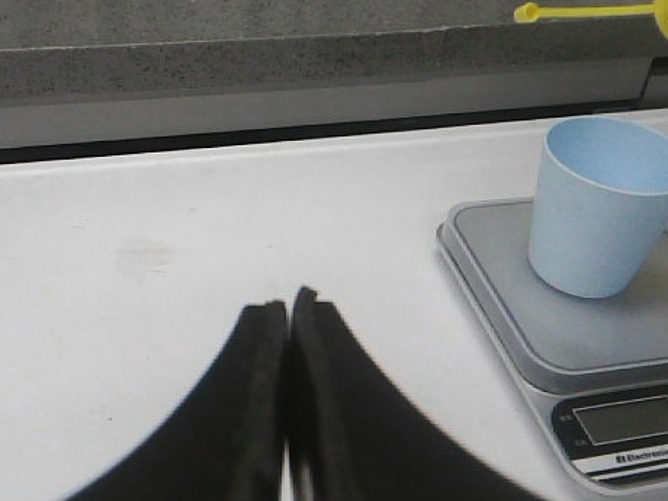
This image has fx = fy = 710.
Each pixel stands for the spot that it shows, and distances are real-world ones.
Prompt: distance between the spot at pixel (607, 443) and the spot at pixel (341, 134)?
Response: Roughly 33.5 cm.

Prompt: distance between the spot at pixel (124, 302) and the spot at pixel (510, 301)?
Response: Roughly 22.8 cm.

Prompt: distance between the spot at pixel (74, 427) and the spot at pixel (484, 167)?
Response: Roughly 36.5 cm.

